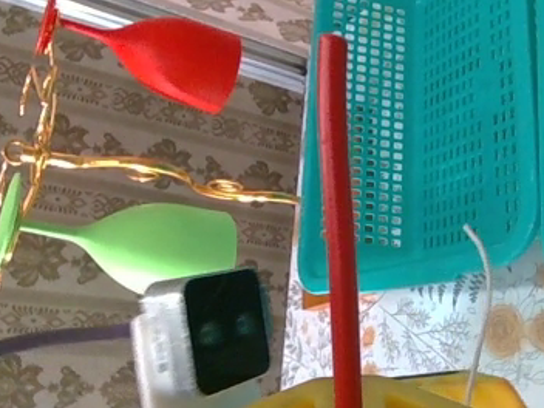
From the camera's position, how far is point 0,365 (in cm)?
69.2

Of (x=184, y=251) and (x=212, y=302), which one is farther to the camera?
(x=184, y=251)

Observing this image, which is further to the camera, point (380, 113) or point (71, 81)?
point (71, 81)

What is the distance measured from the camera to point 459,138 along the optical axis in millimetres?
518

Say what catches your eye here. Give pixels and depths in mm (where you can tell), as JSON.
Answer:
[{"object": "red cable", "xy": [336, 241]}, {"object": "teal baskets", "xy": [459, 40], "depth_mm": 540}]

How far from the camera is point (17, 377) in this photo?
69.7cm

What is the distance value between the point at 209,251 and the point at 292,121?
456mm

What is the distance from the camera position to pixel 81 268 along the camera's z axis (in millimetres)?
744

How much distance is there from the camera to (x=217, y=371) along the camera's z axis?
0.219 metres

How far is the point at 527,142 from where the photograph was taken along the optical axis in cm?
31.5

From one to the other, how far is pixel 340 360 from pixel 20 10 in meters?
0.796

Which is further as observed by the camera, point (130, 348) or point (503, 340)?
point (130, 348)

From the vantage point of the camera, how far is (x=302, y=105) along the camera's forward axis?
3.010 ft

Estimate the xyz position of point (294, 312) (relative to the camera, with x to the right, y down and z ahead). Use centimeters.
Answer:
(2.9, 13.2, 74.3)

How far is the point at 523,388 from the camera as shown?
417 mm

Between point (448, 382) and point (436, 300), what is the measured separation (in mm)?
313

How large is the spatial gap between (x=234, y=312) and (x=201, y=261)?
258mm

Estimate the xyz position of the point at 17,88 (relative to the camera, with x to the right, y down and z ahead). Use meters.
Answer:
(-0.300, -0.137, 0.745)
